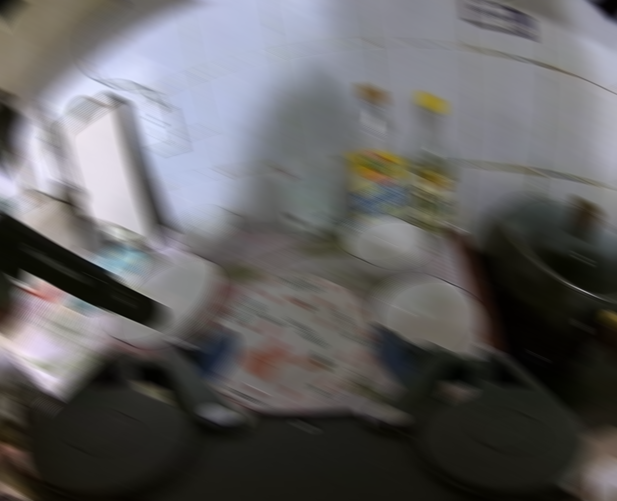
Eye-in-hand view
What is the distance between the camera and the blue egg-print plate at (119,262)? 55.2 centimeters
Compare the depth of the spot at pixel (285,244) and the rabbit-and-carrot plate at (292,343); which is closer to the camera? the rabbit-and-carrot plate at (292,343)
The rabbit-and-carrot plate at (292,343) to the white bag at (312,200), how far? 24.5 centimeters
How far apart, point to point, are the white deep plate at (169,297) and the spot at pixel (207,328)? 10.7 centimeters
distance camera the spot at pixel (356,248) 41.6 centimeters
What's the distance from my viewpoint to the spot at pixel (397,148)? 38.1 centimeters
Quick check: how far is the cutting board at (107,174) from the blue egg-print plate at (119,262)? 20.9 centimeters
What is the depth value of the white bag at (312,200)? 47.6 centimeters
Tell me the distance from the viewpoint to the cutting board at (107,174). 52.5 centimeters
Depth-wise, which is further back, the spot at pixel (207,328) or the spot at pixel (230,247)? the spot at pixel (230,247)
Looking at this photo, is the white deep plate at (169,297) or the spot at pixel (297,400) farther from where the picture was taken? the white deep plate at (169,297)
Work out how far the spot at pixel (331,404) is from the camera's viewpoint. 27.7 centimeters
